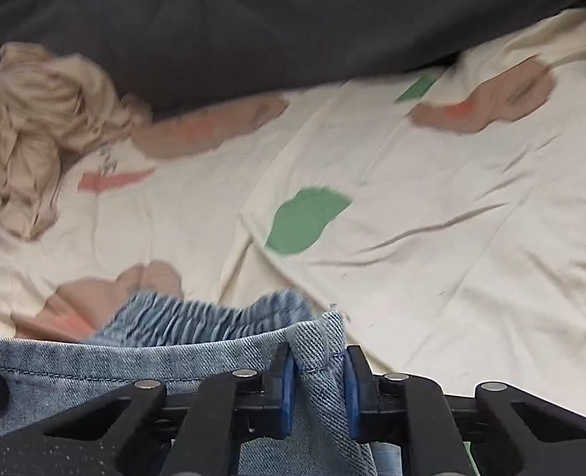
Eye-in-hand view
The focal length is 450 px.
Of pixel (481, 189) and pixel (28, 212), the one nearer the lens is pixel (481, 189).
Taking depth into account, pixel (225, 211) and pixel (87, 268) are 5.7 in apart.
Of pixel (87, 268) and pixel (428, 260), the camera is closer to pixel (428, 260).
